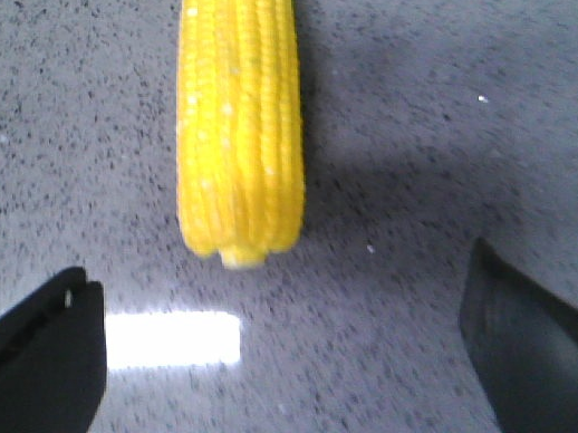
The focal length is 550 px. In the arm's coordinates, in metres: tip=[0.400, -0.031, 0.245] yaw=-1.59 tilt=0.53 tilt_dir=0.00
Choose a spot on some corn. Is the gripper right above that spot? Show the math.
Corn: at (239, 87)
Where the gripper would land: (286, 274)
Error right in the picture ≈ -0.016 m
Error up in the picture ≈ 0.072 m
Picture right, in the arm's axes = (cos(yaw), sin(yaw)) = (cos(-1.59), sin(-1.59)) = (-0.019, -1.000)
Picture up, in the arm's axes = (-sin(yaw), cos(yaw)) = (1.000, -0.019)
Move = error right × picture right + error up × picture up = -0.016 × (-0.019, -1.000) + 0.072 × (1.000, -0.019) = (0.072, 0.015) m
Target = tip + move = (0.400, -0.031) + (0.072, 0.015) = (0.472, -0.016) m
Length of the move = √(0.072² + 0.015²) = 0.074 m
Lined up (within 0.02 m)? 0.074 ≥ 0.02, so no
